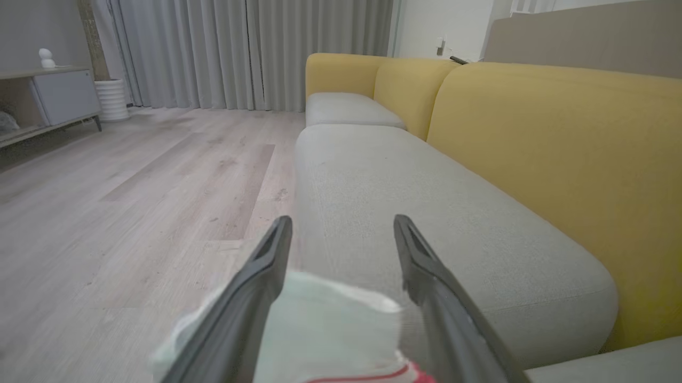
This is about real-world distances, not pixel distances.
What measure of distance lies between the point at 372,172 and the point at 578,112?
51.6 cm

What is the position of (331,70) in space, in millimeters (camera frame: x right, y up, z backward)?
(-90, 1096, -2383)

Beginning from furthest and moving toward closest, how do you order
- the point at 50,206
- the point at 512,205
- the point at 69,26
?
the point at 69,26 → the point at 50,206 → the point at 512,205

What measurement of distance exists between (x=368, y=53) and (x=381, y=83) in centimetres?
117.2

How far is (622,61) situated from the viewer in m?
0.760

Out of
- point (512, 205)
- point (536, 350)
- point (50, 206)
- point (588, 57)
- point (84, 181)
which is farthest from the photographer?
point (84, 181)

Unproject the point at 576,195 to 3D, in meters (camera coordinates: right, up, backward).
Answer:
(0.550, -0.008, -0.591)

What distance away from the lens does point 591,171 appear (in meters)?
0.559

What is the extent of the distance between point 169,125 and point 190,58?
3.364 feet

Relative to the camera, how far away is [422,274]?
3.04 inches

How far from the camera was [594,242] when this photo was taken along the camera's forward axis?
54.0cm

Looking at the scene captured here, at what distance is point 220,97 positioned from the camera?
3094 millimetres

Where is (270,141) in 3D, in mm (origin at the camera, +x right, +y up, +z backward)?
(-565, 399, -2112)

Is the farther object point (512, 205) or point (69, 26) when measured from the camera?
point (69, 26)

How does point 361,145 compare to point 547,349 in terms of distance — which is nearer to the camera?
point 547,349

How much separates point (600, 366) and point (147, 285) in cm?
103.6

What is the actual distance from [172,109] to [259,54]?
1.159 m

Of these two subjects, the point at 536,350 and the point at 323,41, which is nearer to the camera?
the point at 536,350

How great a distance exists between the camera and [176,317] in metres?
0.680

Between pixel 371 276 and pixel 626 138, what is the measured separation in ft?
1.923

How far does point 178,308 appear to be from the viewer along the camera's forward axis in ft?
2.338

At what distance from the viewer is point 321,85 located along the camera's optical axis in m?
2.442

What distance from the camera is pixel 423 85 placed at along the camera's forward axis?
1.413 m
